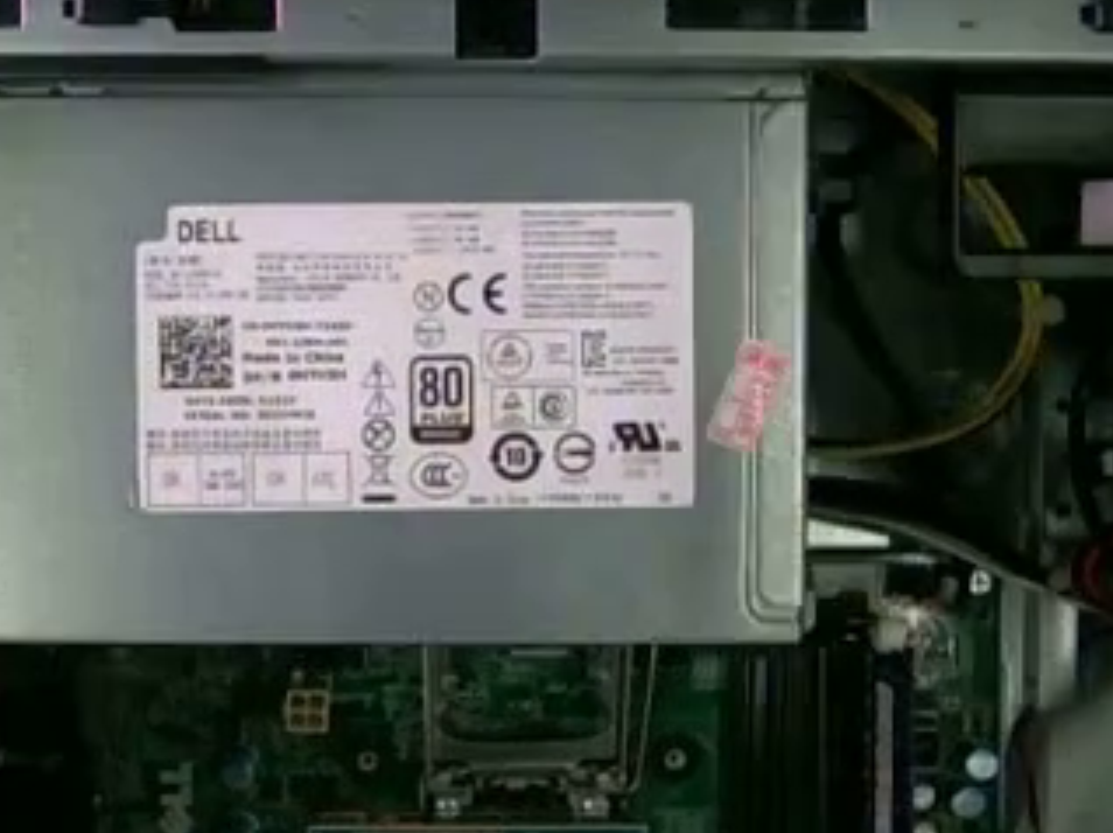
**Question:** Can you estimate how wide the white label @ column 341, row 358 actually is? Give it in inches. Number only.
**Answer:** 1.7

